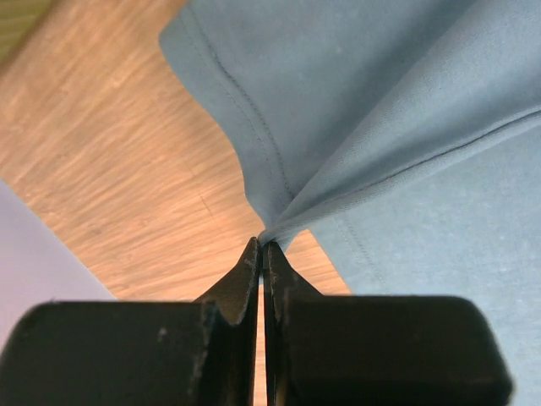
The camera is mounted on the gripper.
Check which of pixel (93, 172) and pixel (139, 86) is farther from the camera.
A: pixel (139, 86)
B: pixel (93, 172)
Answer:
B
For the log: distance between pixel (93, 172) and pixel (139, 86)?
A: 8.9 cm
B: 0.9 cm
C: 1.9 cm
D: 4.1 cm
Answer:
A
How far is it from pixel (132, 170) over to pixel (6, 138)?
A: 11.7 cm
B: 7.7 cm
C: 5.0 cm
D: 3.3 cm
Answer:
A
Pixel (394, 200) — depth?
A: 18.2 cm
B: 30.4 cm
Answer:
A
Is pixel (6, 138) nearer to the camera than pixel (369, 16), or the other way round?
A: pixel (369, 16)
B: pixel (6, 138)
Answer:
A
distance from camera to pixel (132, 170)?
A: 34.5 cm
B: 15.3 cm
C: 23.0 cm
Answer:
C
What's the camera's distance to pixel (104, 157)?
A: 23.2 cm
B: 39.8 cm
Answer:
A
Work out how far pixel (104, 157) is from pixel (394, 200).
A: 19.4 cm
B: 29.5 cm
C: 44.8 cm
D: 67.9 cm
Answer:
A
